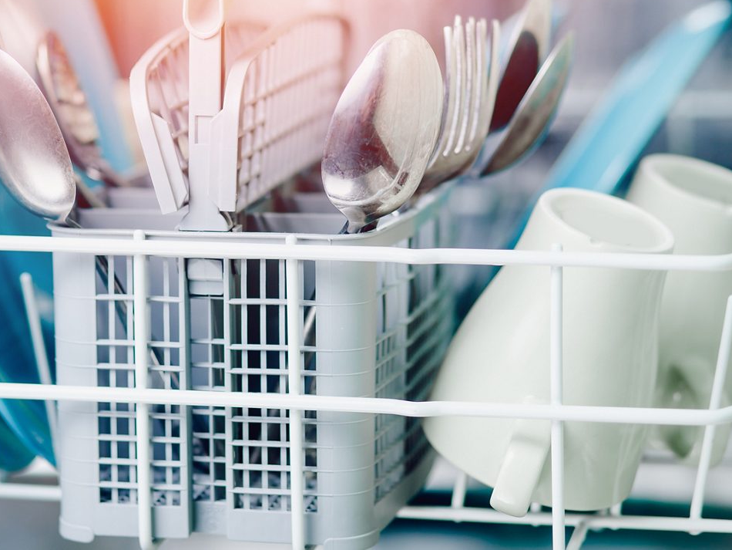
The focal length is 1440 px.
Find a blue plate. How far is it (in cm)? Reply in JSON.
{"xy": [638, 102], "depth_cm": 68.5}
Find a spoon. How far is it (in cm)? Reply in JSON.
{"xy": [31, 152], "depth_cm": 50.9}
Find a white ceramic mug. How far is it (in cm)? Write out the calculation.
Position in the image: (587, 357)
Edge pixels: (507, 511), (611, 197)
Apparent span = sqrt((611 - 507)^2 + (511 - 197)^2) = 331 px
True span ≈ 11.9 cm
Depth = focal length * true span / apparent span = 1440 * 11.9 / 331 = 51.8 cm
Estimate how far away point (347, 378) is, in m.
0.509
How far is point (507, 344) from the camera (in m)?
0.525
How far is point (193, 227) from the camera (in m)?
0.510
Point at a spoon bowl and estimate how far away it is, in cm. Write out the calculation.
Position in the image: (383, 129)
Edge pixels: (349, 232), (414, 32)
Apparent span = sqrt((414 - 349)^2 + (232 - 32)^2) = 210 px
True span ≈ 7.1 cm
Depth = focal length * true span / apparent span = 1440 * 7.1 / 210 = 48.7 cm
